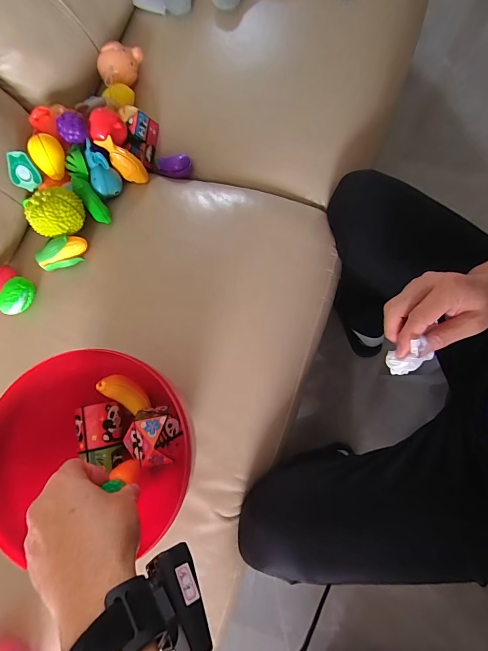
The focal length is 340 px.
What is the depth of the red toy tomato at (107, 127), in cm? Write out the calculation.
Opposite edges: (92, 110), (121, 146)
Actual span ≈ 7.5 cm
Apparent span = sqrt((121 - 92)^2 + (146 - 110)^2) = 46 px
Distance = focal length * actual span / apparent span = 340 * 7.5 / 46 = 55.4 cm
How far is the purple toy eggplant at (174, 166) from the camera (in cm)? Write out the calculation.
Opposite edges: (155, 166), (192, 166)
Actual span ≈ 6.6 cm
Apparent span = 192 - 155 = 37 px
Distance = focal length * actual span / apparent span = 340 * 6.6 / 37 = 60.6 cm
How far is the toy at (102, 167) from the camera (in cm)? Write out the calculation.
Opposite edges: (86, 140), (120, 194)
Actual span ≈ 10.2 cm
Apparent span = sqrt((120 - 86)^2 + (194 - 140)^2) = 64 px
Distance = focal length * actual span / apparent span = 340 * 10.2 / 64 = 54.2 cm
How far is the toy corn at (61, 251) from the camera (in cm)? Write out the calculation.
Opposite edges: (35, 258), (87, 246)
Actual span ≈ 8.3 cm
Apparent span = sqrt((87 - 35)^2 + (258 - 246)^2) = 53 px
Distance = focal length * actual span / apparent span = 340 * 8.3 / 53 = 53.2 cm
